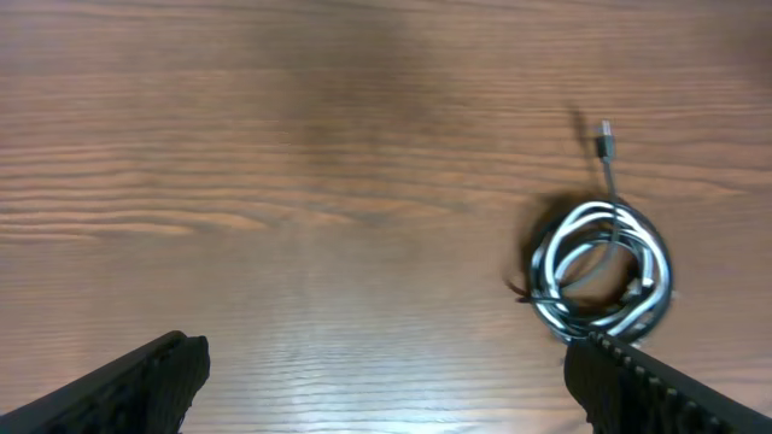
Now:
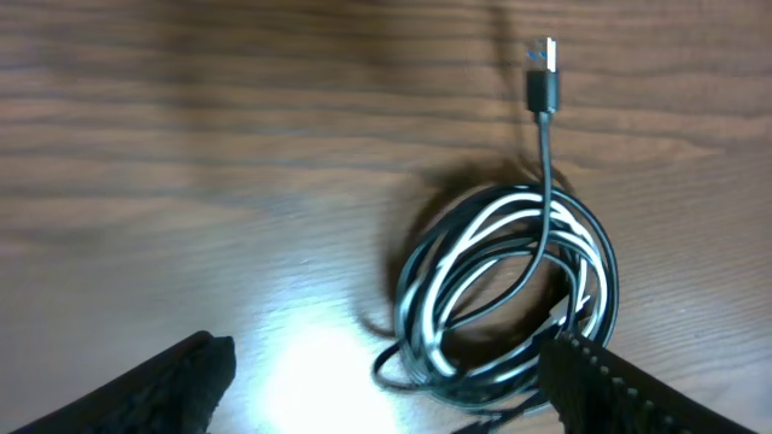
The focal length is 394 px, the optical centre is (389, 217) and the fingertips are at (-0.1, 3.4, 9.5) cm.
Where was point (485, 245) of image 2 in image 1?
[580, 235]
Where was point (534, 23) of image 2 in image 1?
[598, 118]
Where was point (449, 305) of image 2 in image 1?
[561, 268]
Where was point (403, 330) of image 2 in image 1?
[533, 280]
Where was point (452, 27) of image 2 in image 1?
[550, 121]
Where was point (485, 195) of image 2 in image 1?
[577, 205]
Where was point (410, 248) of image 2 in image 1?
[535, 239]
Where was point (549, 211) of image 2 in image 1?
[617, 215]
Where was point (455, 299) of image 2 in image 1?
[565, 266]
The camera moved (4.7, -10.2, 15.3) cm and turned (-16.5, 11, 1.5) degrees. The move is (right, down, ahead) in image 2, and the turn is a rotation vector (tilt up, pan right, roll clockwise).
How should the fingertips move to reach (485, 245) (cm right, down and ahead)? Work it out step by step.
Same point in image 1: (580, 235)
Lens distortion: small
Corrected for the turn = (580, 235) rotated by (16.5, -11, -1.5) degrees = (496, 118)
Disparity in y = 118 - 245 = -127 px
Pixels from centre = 118 - 217 = -99 px
Depth = (focal length × move down - pixels from centre × move ahead) / disparity = (394 × (-10.2) - (-99) × 15.3) / (-127) = (-4018.8 - (-1514.7)) / (-127) = -2504.1 / (-127) = 19.7 cm
Right of the camera = (x - centre x) × depth / focal length = (485 - 389) × 19.7 / 394 = 4.8 cm
Down from the camera = (y - centre y) × depth / focal length = (245 - 217) × 19.7 / 394 = 1.4 cm
From the fingertips = (right, down, depth) - fingertips = (4.8, 1.4, 19.7) - (-0.1, 3.4, 9.5) = (4.9, -2.0, 10.2) cm
Between the fingers? no
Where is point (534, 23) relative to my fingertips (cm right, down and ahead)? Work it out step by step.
Same point in image 1: (598, 118)
Lens distortion: small
Corrected for the turn = (598, 118) rotated by (16.5, -11, -1.5) degrees = (523, -7)
Disparity in y = -7 - 23 = -30 px
Pixels from centre = -7 - 217 = -224 px
Depth = (focal length × move down - pixels from centre × move ahead) / disparity = (394 × (-10.2) - (-224) × 15.3) / (-30) = (-4018.8 - (-3427.2)) / (-30) = -591.6 / (-30) = 19.7 cm
Right of the camera ≈ 7.4 cm
Down from the camera ≈ -9.8 cm
From the fingertips = (right, down, depth) - fingertips = (7.4, -9.8, 19.7) - (-0.1, 3.4, 9.5) = (7.5, -13.2, 10.2) cm
Between the fingers? no
